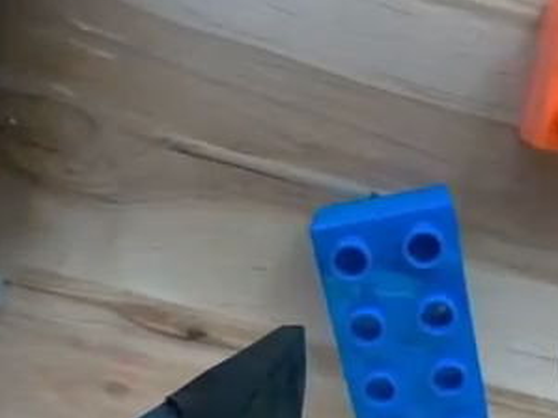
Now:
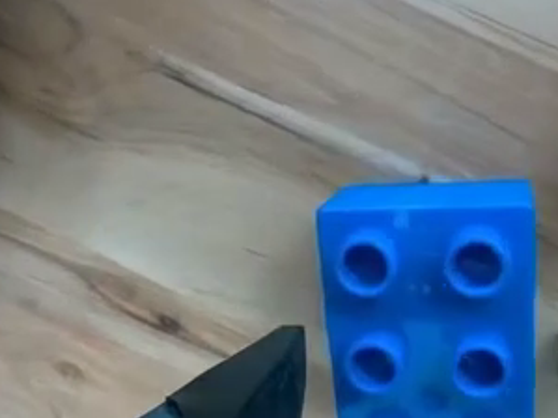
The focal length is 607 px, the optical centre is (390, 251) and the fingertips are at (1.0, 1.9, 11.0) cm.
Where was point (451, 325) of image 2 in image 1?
[413, 290]
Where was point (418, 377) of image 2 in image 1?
[397, 330]
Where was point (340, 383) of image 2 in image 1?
[344, 345]
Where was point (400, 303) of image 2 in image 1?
[377, 282]
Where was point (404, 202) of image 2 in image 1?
[368, 213]
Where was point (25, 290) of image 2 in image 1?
[68, 331]
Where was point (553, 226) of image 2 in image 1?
[466, 214]
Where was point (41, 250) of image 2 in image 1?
[80, 297]
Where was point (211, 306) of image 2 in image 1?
[228, 315]
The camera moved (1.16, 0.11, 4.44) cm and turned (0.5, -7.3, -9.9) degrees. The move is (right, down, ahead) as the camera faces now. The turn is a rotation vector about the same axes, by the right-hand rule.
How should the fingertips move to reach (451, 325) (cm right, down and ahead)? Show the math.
In image 1: (413, 290)
Lens distortion: small
Without the rotation = (413, 290) rotated by (-0.5, 7.3, 9.9) degrees = (483, 306)
Parallax in x = 483 − 451 = 32 px
Pixels from centre = 483 − 390 = 93 px
Depth = (focal length × move right − pixels from centre × move ahead) / parallax = (607 × 1.16 − 93 × 4.44) / 32 = (704.12 − 412.92) / 32 = 291.2 / 32 = 9.1 cm
Right of the camera = (x − centre x) × depth / focal length = (451 − 390) × 9.1 / 607 = 0.9 cm
Down from the camera = (y − centre y) × depth / focal length = (325 − 251) × 9.1 / 607 = 1.1 cm
Offset = (right, down, depth) − fingertips = (0.9, 1.1, 9.1) − (1.0, 1.9, 11.0) = (-0.1, -0.8, -1.9) cm
Would closing now pinch that exact spot? maybe
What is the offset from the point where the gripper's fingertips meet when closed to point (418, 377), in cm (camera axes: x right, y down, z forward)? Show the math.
In image 1: (397, 330)
Lens distortion: small
Without the rotation = (397, 330) rotated by (-0.5, 7.3, 9.9) degrees = (460, 343)
Parallax in x = 460 − 418 = 42 px
Pixels from centre = 460 − 390 = 70 px
Depth = (focal length × move right − pixels from centre × move ahead) / parallax = (607 × 1.16 − 70 × 4.44) / 42 = (704.12 − 310.8) / 42 = 393.32 / 42 = 9.4 cm
Right of the camera = (x − centre x) × depth / focal length = (418 − 390) × 9.4 / 607 = 0.4 cm
Down from the camera = (y − centre y) × depth / focal length = (377 − 251) × 9.4 / 607 = 2.0 cm
Offset = (right, down, depth) − fingertips = (0.4, 2.0, 9.4) − (1.0, 1.9, 11.0) = (-0.6, 0.1, -1.6) cm
Would closing now pinch that exact spot? yes
